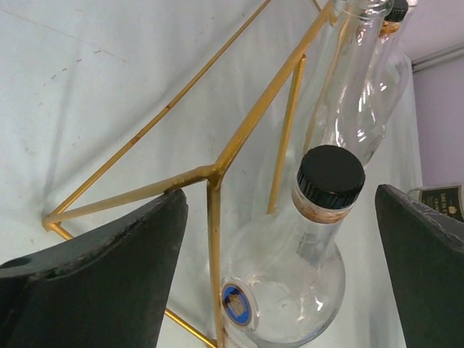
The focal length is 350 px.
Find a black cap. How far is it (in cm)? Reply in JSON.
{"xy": [332, 171], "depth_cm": 15.1}
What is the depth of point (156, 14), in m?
0.36
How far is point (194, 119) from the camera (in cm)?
37.2
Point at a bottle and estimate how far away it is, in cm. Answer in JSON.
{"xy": [284, 269], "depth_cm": 20.1}
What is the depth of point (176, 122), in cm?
35.4
